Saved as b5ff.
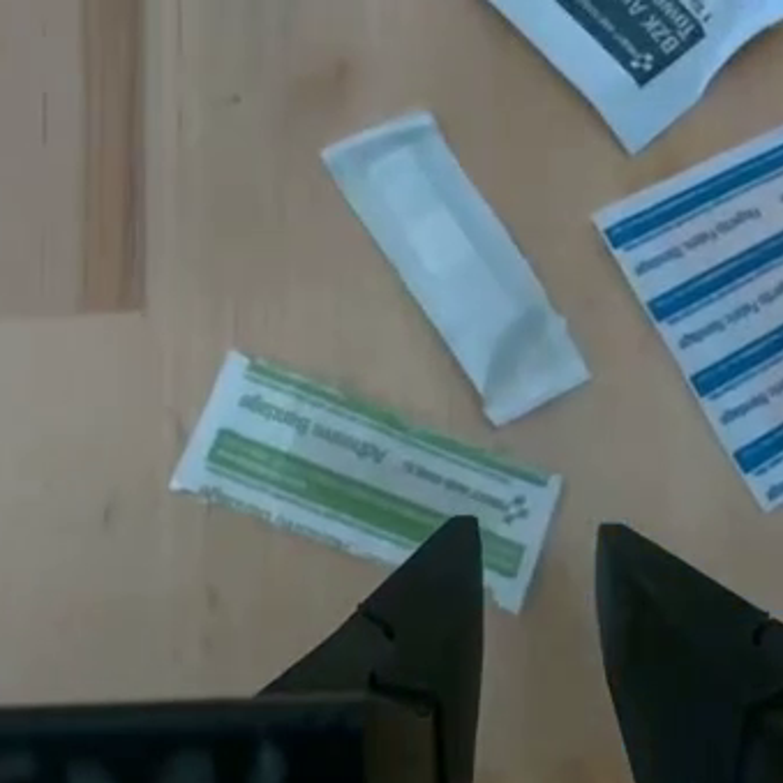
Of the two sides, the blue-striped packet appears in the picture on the right.
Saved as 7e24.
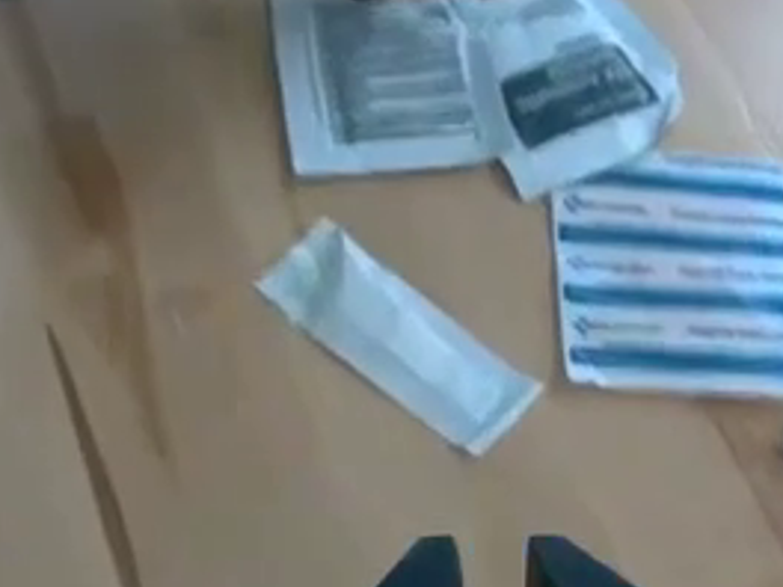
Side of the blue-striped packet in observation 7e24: right.
